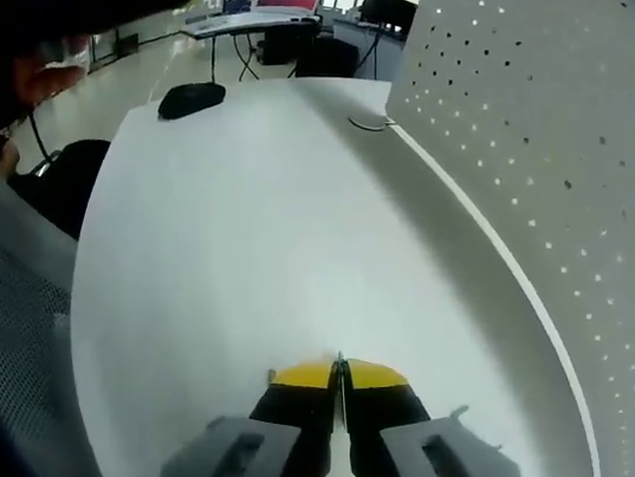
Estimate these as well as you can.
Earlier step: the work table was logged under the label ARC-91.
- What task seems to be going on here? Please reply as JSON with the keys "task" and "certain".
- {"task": "gripper held over a mostly empty white table; exact task unclear", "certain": false}
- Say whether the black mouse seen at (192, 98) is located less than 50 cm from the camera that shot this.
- yes
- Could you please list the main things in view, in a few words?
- White table, black mouse-like object, perforated grey panel, gripper, background desk, part of a person
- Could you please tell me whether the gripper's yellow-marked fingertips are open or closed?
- The fingertips are closed, or very nearly so, as they meet in the middle.
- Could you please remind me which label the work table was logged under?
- The work table was logged under the label ARC-91.
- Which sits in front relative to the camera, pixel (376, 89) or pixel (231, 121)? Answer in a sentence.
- Pixel (231, 121) sits closer.
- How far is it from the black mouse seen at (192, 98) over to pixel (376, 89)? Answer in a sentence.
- I get 32.7 cm.
